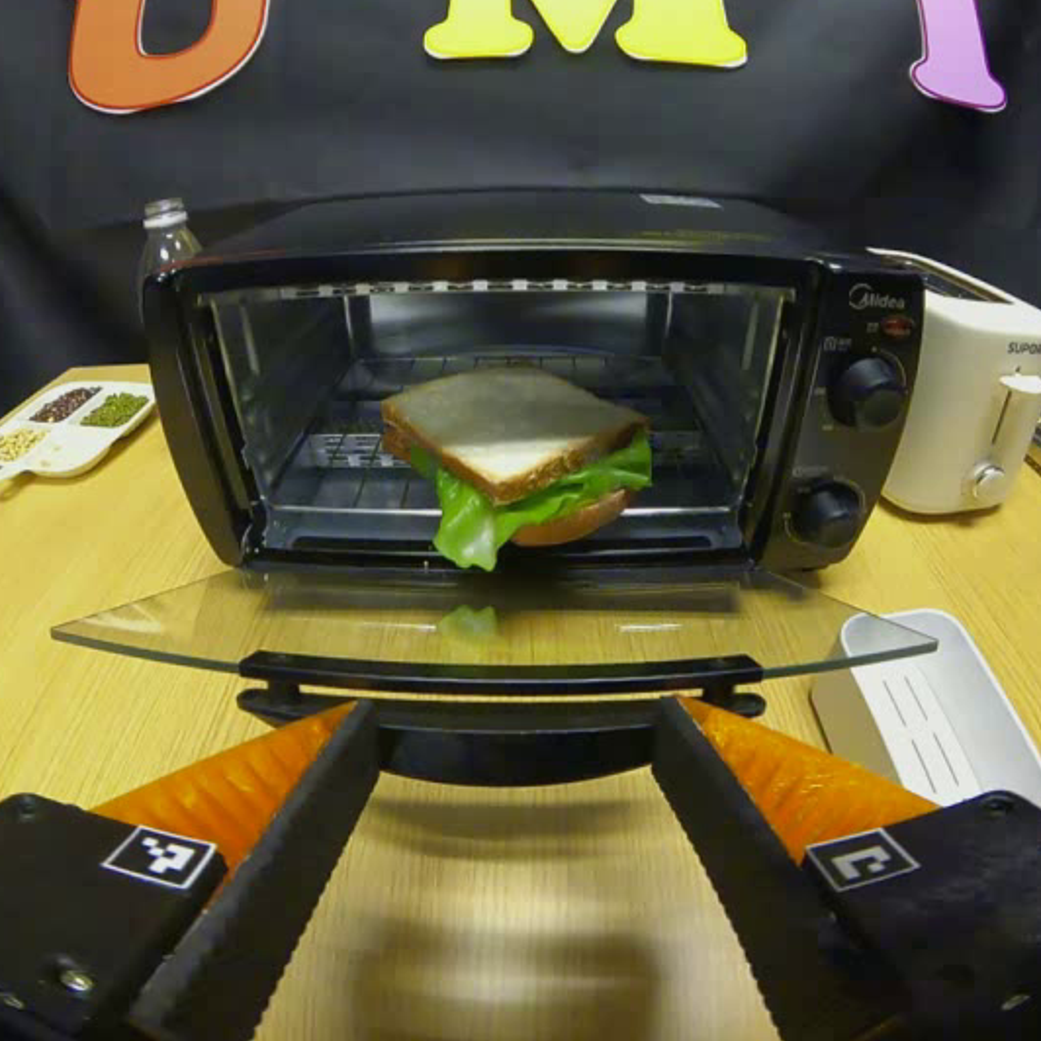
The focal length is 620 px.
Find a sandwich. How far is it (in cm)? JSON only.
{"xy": [531, 454], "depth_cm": 25.7}
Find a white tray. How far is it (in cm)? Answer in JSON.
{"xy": [79, 445], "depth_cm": 40.0}
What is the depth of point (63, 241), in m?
0.537
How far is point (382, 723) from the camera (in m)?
0.132
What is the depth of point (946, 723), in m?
0.203
